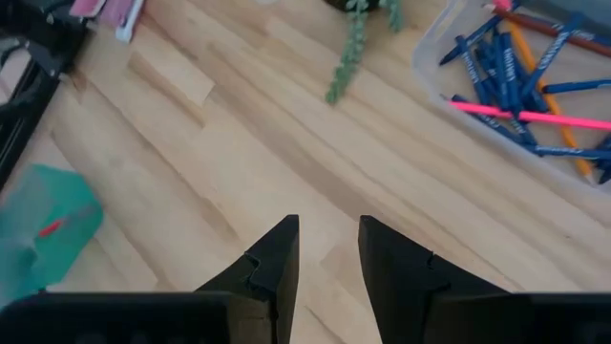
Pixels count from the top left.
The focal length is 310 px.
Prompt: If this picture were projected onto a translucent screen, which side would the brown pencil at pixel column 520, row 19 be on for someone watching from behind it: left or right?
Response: Left.

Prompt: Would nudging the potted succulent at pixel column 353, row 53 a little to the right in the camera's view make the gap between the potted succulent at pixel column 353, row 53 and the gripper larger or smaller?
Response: Larger.

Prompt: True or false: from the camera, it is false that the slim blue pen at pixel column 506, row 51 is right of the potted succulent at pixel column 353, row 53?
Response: False.

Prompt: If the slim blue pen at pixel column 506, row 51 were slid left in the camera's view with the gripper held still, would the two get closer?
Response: Yes.

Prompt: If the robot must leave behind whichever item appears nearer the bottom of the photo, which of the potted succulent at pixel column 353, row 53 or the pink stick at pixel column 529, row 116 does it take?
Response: The potted succulent.

